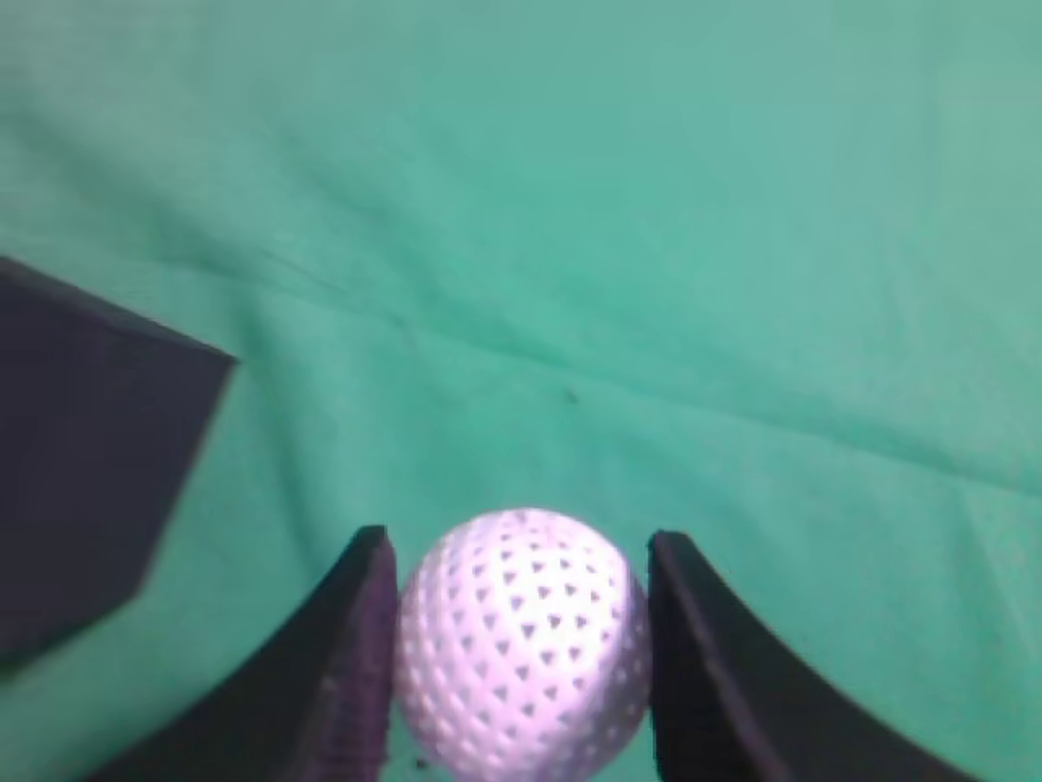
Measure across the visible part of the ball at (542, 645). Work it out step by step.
Real size ≈ 3.3 cm
Edges: (398, 645), (648, 645)
Size in the image = 648 − 398 = 250 px
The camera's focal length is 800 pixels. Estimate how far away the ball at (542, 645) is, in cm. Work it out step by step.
Depth = focal length × real size / size in the image = 800 × 3.3 / 250 = 10.6 cm
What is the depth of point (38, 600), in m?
0.204
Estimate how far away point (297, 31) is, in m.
0.255
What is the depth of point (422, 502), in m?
0.250
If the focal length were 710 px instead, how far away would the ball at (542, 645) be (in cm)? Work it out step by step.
Depth = focal length × real size / size in the image = 710 × 3.3 / 250 = 9.4 cm
